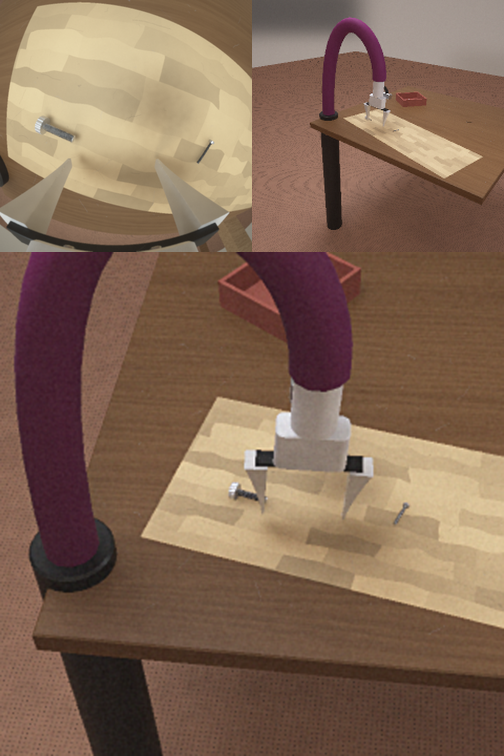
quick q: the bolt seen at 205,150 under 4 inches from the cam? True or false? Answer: False
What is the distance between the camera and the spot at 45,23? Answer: 3.5 inches
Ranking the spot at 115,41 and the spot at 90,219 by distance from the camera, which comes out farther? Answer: The spot at 90,219
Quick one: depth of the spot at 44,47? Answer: 3.8 inches
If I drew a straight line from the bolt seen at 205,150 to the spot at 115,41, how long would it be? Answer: 5.9 inches
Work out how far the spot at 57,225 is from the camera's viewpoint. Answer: 47.0 inches
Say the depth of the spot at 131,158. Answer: 5.0 inches
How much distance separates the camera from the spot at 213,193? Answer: 5.8 inches
